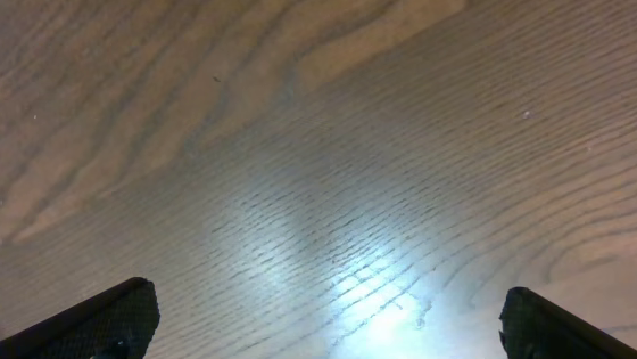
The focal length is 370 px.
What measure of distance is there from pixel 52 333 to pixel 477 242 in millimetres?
219

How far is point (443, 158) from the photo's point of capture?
213 millimetres

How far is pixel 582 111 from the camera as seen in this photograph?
0.197 meters

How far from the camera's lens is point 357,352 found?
0.266 m

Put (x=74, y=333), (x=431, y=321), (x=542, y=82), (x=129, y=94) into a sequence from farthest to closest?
1. (x=431, y=321)
2. (x=129, y=94)
3. (x=542, y=82)
4. (x=74, y=333)

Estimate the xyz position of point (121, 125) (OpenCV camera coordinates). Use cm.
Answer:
(-11.8, -3.2, 22.3)

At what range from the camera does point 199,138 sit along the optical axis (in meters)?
0.221

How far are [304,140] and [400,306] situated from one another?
130mm

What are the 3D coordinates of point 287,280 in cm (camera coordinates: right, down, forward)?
(-2.1, 6.8, 25.0)

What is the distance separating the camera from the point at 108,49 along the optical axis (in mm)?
208

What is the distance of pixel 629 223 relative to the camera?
216 mm

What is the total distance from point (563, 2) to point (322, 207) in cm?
16.9

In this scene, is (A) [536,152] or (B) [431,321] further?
(B) [431,321]

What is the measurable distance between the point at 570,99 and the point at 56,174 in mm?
310

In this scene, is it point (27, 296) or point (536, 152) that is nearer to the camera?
point (536, 152)

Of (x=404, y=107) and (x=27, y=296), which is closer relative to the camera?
(x=404, y=107)

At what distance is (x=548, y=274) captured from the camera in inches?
9.14

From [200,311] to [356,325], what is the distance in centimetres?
11.1

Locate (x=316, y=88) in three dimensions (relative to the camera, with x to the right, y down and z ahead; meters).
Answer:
(-0.001, -0.051, 0.206)

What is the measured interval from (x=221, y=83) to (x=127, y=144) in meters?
0.071

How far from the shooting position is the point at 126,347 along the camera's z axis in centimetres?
8.5

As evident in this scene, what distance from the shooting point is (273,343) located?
0.884ft

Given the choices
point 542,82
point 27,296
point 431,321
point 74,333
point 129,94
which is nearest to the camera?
point 74,333
